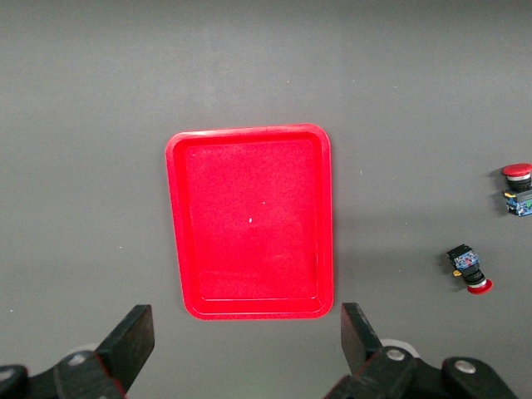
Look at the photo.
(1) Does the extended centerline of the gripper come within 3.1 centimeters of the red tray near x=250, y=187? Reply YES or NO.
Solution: NO
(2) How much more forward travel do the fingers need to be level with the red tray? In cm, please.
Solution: ~39.2 centimeters
